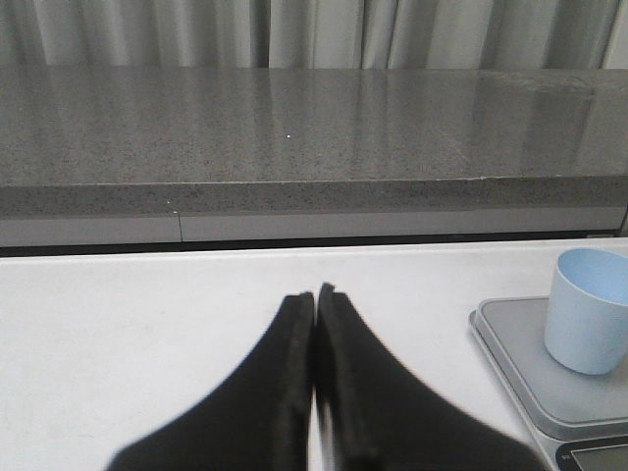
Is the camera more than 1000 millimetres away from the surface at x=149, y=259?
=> No
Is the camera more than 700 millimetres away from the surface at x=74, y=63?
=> Yes
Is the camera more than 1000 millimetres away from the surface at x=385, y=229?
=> No
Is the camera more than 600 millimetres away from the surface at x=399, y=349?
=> No
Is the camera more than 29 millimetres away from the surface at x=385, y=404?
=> Yes
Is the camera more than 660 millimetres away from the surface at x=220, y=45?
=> Yes
